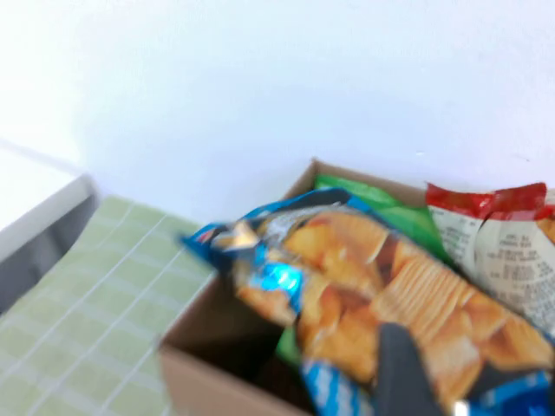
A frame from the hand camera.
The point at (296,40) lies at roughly 39.2 centimeters from the camera.
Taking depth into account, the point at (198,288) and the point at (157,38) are 23.1 centimeters apart.
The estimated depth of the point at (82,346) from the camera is 46.7 centimeters.
